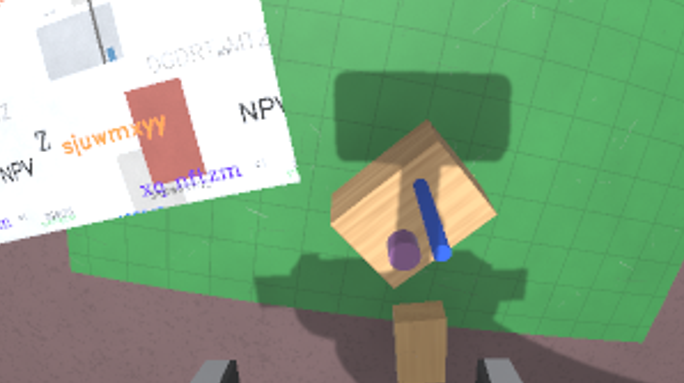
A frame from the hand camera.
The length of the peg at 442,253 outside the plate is 2.5 inches.
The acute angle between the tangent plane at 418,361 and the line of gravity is 90°.
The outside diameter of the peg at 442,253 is 0.3 inches.
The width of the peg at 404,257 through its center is 0.6 inches.
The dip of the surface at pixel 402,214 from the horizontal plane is 0°.
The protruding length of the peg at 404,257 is 0.5 inches.
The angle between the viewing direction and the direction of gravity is 24°.
